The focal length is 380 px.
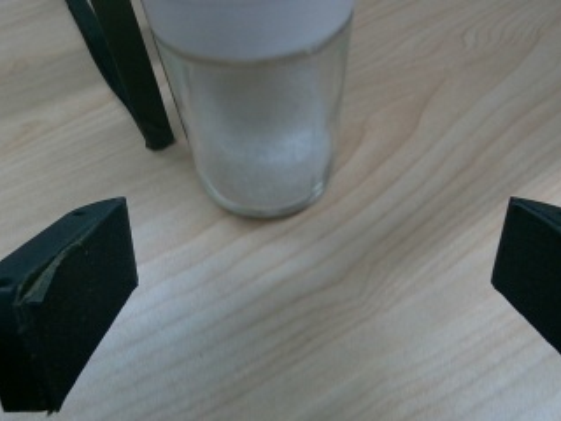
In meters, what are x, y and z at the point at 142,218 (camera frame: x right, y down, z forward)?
(-0.058, 0.003, 0.159)

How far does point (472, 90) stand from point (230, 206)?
0.141 metres

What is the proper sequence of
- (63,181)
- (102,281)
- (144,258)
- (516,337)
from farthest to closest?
(63,181), (144,258), (516,337), (102,281)

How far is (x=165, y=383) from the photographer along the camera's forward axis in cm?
12.4

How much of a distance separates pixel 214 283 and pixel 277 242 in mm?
29

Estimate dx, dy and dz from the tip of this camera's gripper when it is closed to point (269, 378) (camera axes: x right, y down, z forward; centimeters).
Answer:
(-1.4, 5.2, 1.2)

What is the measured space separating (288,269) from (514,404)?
84 mm

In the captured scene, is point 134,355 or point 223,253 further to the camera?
point 223,253

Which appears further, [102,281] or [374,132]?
[374,132]

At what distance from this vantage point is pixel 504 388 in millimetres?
119

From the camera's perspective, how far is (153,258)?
0.149 m

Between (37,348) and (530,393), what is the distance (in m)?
0.135

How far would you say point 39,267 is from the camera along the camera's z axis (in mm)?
63

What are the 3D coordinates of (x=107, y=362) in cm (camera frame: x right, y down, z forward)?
(-5.8, 5.1, 12.8)

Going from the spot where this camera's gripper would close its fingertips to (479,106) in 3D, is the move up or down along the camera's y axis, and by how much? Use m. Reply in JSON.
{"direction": "up", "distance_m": 0.055}

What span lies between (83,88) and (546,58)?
10.18 inches

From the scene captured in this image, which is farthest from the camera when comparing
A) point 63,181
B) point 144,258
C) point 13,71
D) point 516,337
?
point 13,71

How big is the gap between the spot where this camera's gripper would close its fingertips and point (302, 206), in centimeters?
4.7

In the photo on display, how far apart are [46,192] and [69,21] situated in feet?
0.465

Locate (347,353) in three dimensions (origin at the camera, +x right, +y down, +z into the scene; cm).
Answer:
(2.3, 4.8, 12.7)

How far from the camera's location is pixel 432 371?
12.3cm

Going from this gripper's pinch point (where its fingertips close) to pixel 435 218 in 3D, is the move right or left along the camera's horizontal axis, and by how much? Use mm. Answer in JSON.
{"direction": "right", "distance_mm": 53}

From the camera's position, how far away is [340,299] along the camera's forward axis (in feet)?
0.450

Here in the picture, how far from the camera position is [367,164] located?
0.565 ft

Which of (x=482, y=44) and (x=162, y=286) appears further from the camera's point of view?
(x=482, y=44)

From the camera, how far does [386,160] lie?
6.80 inches

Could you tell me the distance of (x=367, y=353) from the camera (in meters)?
0.126
